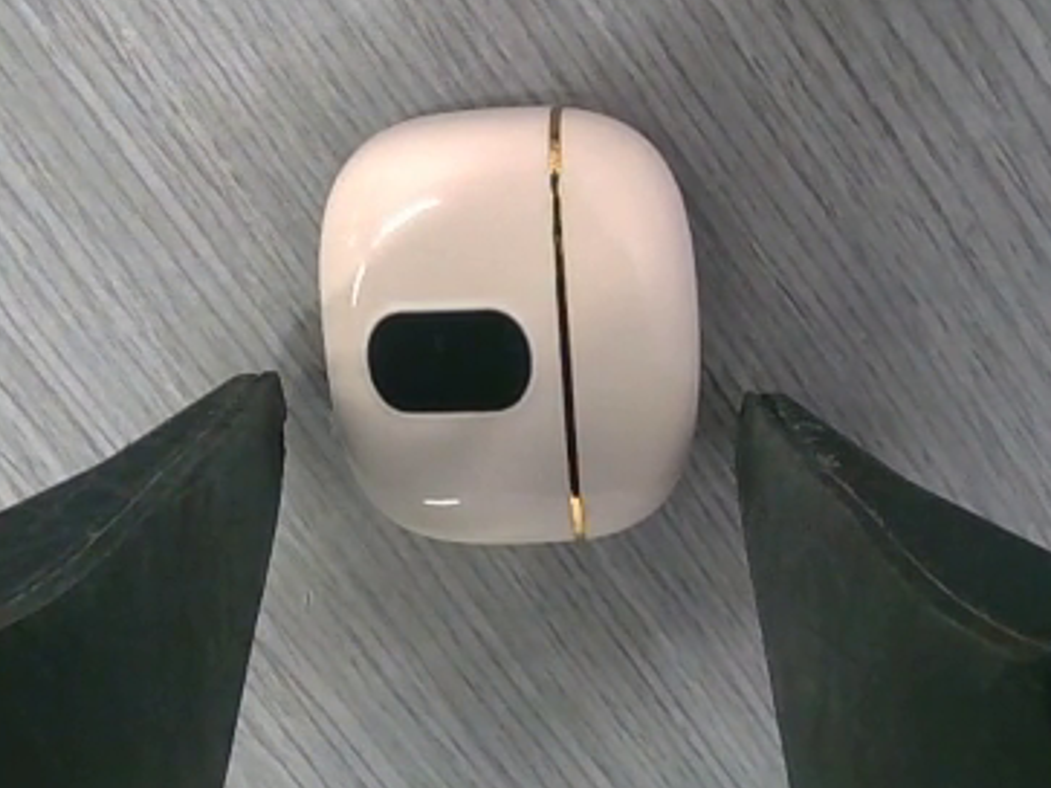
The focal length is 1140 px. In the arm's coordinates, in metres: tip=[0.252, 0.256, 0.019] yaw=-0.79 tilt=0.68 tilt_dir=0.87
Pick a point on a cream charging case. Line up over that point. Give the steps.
Cream charging case: pixel (511, 323)
Spot straight below the gripper: (504, 413)
Offset right in the picture ~ 0.003 m
Offset up in the picture ~ 0.016 m
Picture right, in the arm's axes = (cos(yaw), sin(yaw)) = (cos(-0.79), sin(-0.79)) = (0.704, -0.710)
Picture up, in the arm's axes = (-sin(yaw), cos(yaw)) = (0.710, 0.704)
Move = offset right * picture right + offset up * picture up = 0.003 * (0.704, -0.710) + 0.016 * (0.710, 0.704) = (0.013, 0.009) m
Target = tip + move = (0.252, 0.256) + (0.013, 0.009) = (0.265, 0.265) m
Distance to move = sqrt(0.013**2 + 0.009**2) = 0.016 m
Lined up already (within 0.02 m)? 0.016 < 0.02, so yes
